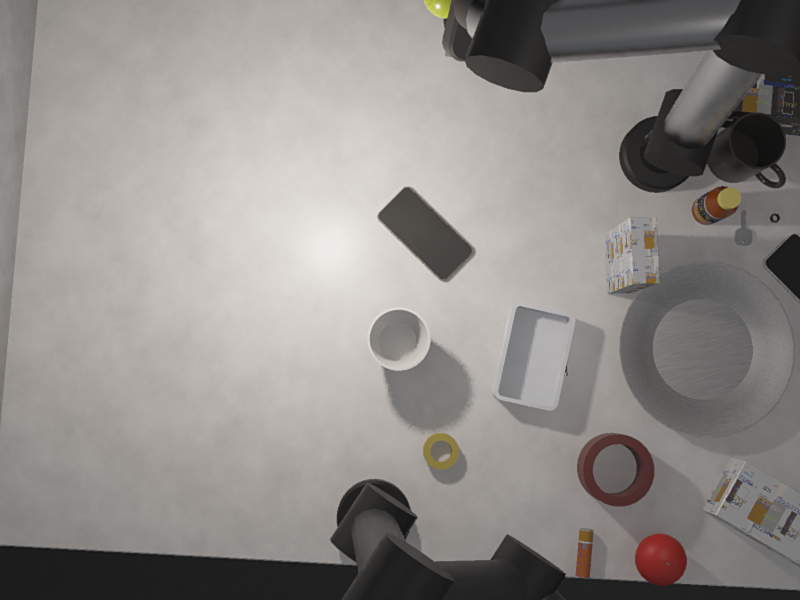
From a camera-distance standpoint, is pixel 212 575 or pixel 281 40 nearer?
pixel 281 40

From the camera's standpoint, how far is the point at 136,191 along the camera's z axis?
1608mm

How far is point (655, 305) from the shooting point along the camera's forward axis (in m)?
1.601

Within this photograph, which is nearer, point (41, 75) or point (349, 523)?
point (349, 523)

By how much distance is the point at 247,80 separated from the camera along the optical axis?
1.625 m

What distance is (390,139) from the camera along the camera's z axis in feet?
5.324

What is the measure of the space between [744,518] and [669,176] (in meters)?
0.513

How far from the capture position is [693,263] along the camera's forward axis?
159.3 centimetres

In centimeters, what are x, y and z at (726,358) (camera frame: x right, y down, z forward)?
(49.5, 8.9, 160.4)

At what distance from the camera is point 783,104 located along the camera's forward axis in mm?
1543

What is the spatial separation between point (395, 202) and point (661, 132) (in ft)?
1.332

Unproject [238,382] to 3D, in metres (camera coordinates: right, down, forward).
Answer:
(-0.243, 0.124, 1.589)

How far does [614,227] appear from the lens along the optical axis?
63.78 inches

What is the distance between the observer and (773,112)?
154.2 centimetres

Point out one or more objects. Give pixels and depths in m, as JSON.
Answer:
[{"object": "phone", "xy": [425, 233], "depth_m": 1.604}]

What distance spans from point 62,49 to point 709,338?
1.082m

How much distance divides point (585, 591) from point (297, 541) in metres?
1.010
